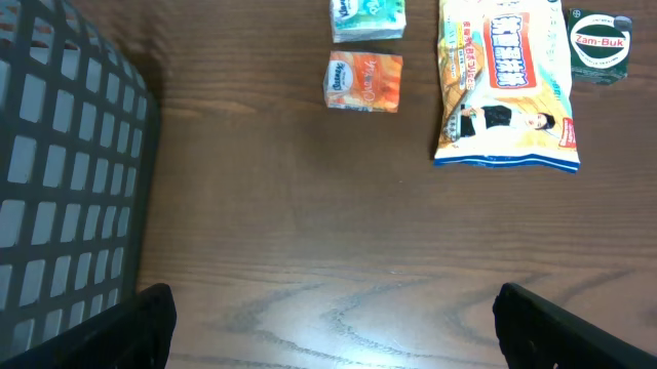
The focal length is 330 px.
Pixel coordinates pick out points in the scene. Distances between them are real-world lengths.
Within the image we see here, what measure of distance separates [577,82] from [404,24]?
0.623ft

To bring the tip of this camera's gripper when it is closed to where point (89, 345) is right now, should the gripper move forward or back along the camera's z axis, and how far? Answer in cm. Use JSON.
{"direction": "back", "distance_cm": 2.9}

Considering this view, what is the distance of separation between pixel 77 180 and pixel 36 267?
0.059m

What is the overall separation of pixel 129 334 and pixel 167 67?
14.04 inches

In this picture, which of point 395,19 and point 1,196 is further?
point 395,19

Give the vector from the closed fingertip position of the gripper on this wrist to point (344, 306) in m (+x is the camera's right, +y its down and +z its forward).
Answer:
(0.014, 0.086, 0.232)

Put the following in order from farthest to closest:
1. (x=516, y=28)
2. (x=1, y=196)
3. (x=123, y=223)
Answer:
(x=516, y=28) > (x=123, y=223) > (x=1, y=196)

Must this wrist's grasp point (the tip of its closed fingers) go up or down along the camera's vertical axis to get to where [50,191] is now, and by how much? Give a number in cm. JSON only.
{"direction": "up", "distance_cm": 3.0}

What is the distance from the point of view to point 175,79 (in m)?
0.362

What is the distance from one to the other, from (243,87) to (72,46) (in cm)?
16.3

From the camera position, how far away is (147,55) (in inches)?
14.45

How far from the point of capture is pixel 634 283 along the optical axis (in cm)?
31.7

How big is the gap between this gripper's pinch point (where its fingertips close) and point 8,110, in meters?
0.200

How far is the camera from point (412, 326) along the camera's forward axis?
322 mm

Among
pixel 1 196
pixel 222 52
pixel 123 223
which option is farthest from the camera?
pixel 222 52

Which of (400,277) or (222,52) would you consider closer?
(400,277)

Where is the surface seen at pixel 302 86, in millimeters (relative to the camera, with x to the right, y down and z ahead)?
(-31, -105, 355)

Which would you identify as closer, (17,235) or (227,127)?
(17,235)

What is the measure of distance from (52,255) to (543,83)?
1.341ft

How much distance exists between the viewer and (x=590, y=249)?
322mm

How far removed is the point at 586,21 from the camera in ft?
1.063

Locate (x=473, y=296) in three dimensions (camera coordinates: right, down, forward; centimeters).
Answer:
(13.8, 10.9, 32.3)

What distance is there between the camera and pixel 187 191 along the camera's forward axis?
13.70 inches

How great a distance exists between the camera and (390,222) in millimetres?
335

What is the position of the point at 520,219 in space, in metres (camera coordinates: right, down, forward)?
(0.188, 0.035, 0.329)

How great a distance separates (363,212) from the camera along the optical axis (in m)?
0.337

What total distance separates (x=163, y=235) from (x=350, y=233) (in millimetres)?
193
